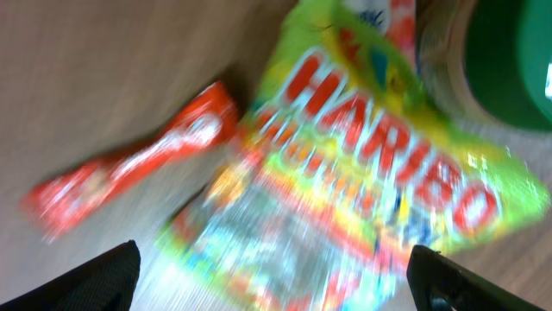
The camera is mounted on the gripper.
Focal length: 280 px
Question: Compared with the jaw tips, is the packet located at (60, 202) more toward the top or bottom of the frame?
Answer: The packet located at (60, 202) is closer to the top edge than the jaw tips.

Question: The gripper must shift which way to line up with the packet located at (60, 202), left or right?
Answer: The answer is left.

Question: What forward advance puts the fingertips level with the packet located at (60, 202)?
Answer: Around 9.0 centimeters to go.

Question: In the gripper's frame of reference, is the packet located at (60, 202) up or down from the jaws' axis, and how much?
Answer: Shift 4.0 centimeters down.

